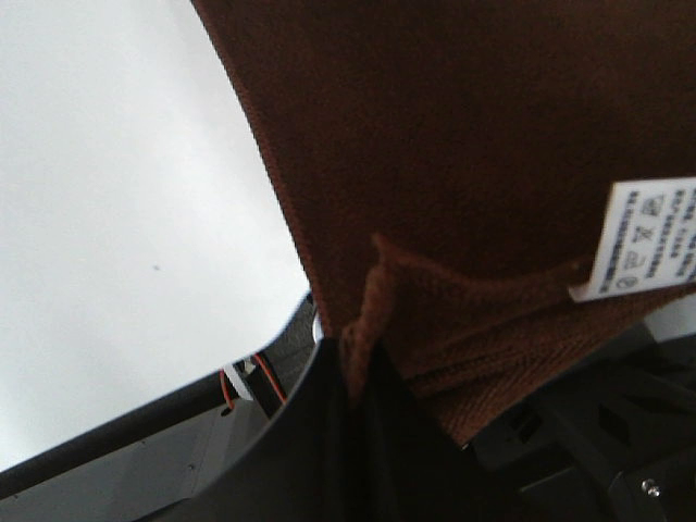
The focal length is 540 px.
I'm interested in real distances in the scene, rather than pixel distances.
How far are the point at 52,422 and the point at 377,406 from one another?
0.306m

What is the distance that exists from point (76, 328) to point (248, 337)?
96 mm

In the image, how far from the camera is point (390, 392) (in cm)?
9.2

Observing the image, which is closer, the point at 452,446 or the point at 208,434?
the point at 452,446

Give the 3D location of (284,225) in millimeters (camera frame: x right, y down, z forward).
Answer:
(-34, -6, 293)

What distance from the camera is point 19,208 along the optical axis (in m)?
0.285

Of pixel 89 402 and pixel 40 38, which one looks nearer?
pixel 40 38

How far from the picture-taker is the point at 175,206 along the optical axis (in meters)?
0.288

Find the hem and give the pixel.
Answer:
[435,326]

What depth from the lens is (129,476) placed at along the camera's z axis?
104.0 cm

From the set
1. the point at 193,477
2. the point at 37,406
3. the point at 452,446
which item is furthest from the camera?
the point at 193,477

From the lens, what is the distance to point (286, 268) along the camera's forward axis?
300 millimetres

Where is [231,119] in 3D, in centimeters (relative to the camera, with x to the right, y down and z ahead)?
(-5.9, -6.1, 27.6)

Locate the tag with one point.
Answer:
(648,238)

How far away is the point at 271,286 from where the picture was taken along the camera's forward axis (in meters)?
0.303

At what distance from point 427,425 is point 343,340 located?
33mm

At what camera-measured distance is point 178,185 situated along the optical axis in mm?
285

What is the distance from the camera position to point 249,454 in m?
0.074

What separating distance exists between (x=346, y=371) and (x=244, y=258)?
8.10 inches
